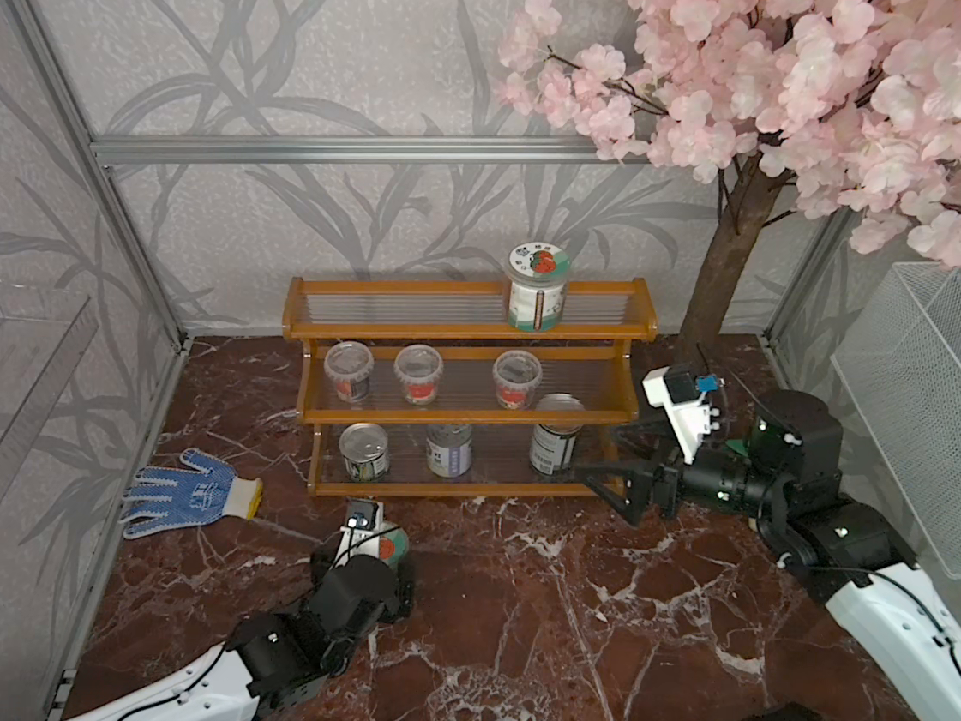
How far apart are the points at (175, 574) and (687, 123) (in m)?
0.888
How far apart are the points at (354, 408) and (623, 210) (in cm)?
56.7
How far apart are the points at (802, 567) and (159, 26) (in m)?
0.981
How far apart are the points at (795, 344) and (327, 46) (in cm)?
98.7
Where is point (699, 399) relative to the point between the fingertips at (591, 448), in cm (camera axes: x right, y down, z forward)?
8.1, -5.5, -8.9
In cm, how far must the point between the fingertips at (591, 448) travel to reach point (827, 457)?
22.6
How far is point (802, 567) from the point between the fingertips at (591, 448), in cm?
23.2
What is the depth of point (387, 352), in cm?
90.7
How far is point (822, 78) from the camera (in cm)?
48.3
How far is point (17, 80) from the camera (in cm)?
82.9
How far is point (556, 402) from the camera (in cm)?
93.7
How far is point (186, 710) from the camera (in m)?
0.514
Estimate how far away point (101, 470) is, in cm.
103.3
